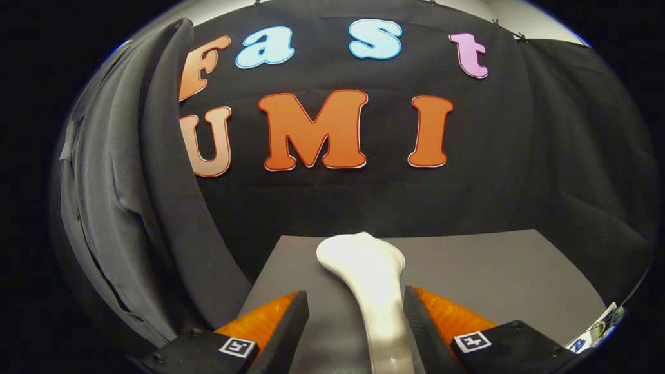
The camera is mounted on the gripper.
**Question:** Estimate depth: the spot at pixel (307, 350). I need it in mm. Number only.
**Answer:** 137

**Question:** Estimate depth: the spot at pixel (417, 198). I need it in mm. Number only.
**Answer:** 835

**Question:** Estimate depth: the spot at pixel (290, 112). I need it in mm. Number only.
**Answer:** 717

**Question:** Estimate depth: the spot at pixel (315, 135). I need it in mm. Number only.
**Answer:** 749

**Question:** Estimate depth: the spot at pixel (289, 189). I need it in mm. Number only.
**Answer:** 824

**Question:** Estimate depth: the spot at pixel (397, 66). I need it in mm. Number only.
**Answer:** 651

